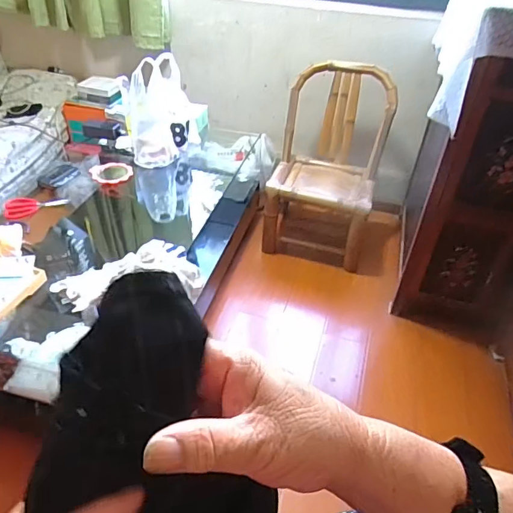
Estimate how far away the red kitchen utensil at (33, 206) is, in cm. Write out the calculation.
Edge pixels: (4, 217), (68, 199)
Real size ≈ 19.8 cm
Size in the image = √((68 - 4)² + (217 - 199)²) = 66 px
Focal length ≈ 450 px
Distance = focal length · real size / size in the image = 450 · 19.8 / 66 = 135.0 cm
